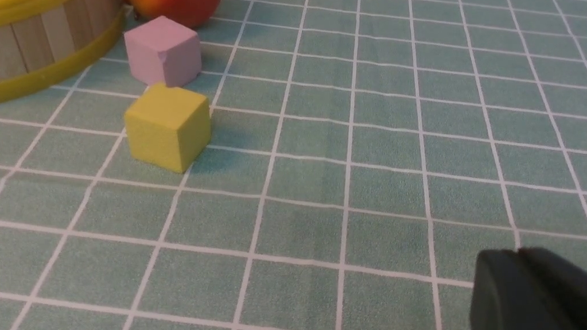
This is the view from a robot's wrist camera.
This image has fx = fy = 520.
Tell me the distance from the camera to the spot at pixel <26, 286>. 25.6cm.
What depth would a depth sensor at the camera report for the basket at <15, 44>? 34.4cm.
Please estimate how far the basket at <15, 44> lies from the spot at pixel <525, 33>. 40.8cm.
